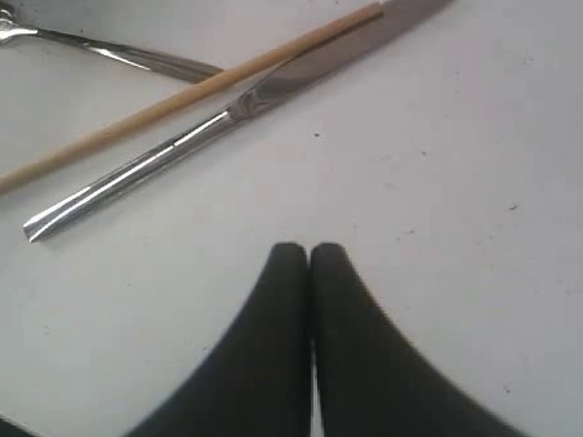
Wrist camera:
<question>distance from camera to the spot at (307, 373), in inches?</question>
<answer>3.9 in</answer>
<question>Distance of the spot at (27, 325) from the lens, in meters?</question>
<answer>0.285 m</answer>
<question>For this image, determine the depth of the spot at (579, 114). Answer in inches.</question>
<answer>9.6 in</answer>
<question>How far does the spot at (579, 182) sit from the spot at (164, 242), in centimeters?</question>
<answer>16.9 cm</answer>
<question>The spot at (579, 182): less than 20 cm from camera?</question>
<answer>nope</answer>
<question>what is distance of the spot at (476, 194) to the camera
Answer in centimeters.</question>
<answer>24.9 cm</answer>
